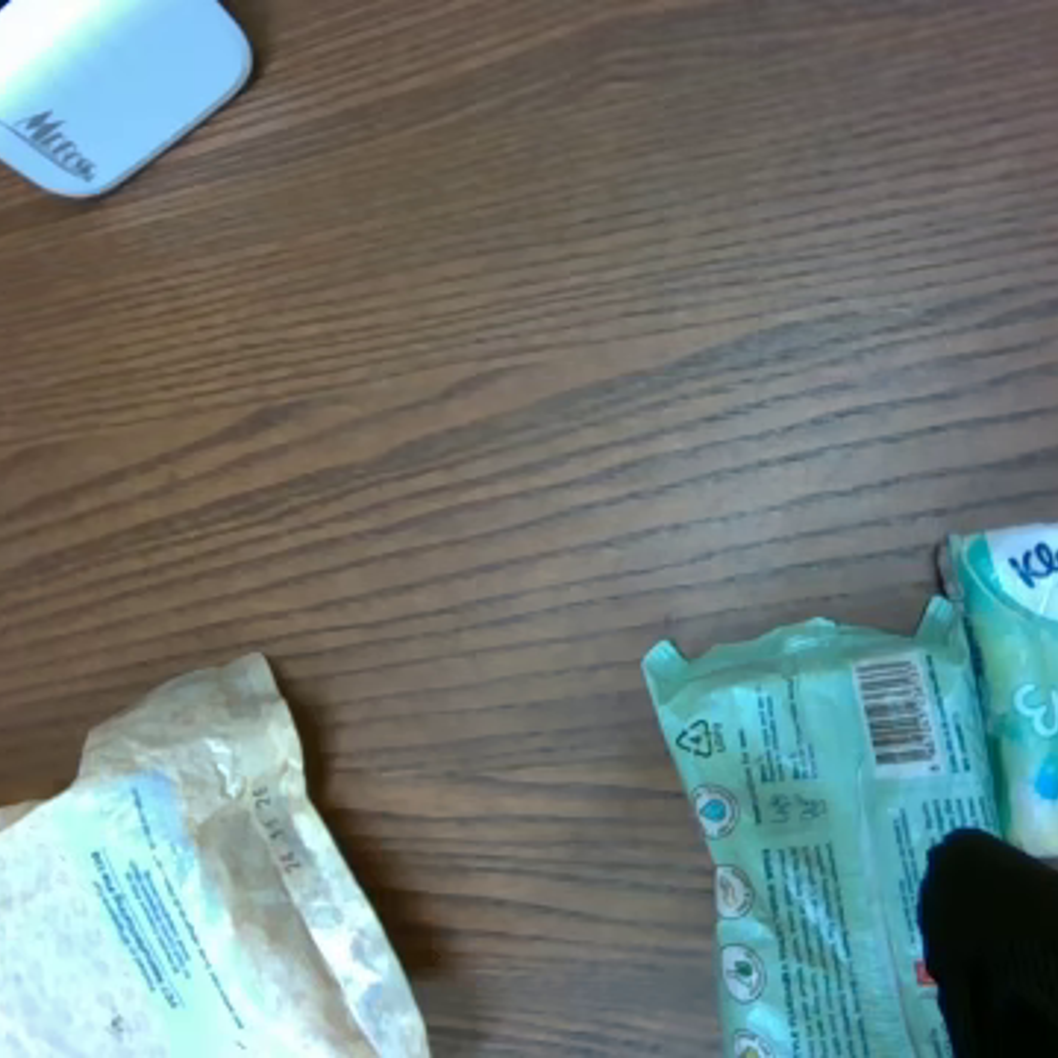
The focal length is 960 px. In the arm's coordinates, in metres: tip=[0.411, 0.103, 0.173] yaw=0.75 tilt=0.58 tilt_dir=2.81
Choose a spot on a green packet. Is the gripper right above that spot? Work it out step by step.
Green packet: at (818, 718)
Where the gripper would land: (654, 705)
Gap right in the image: about 0.040 m
Gap up in the image: about -0.001 m
Image right, in the arm's axes = (cos(yaw), sin(yaw)) = (cos(0.75), sin(0.75)) = (0.732, 0.682)
Image up, in the arm's axes = (-sin(yaw), cos(yaw)) = (-0.682, 0.732)
Move = gap right * image right + gap up * image up = 0.040 * (0.732, 0.682) + (-0.001) * (-0.682, 0.732) = (0.030, 0.027) m
Goal = tip + move = (0.411, 0.103) + (0.030, 0.027) = (0.441, 0.130) m
Length of the move = sqrt(0.030^2 + 0.027^2) = 0.040 m
Lined up (within 0.02 m)? 0.040 >= 0.02, so no
